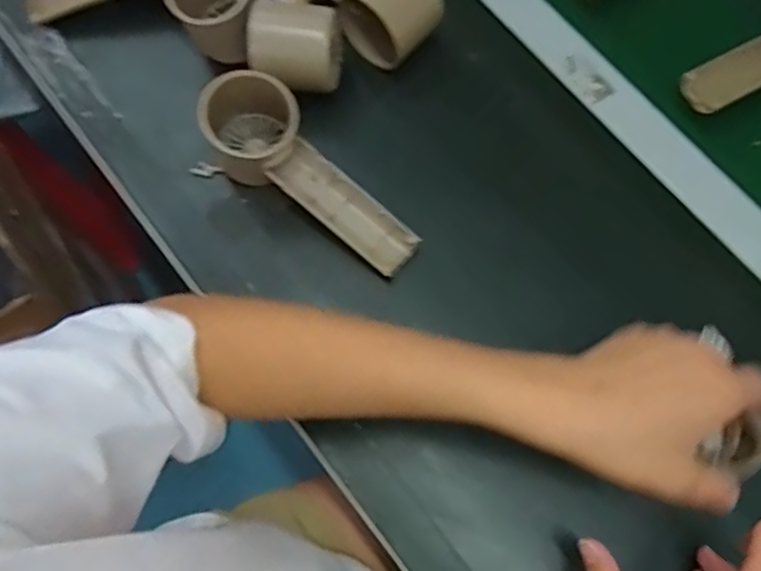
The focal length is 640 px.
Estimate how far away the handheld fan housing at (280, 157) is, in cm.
41.7
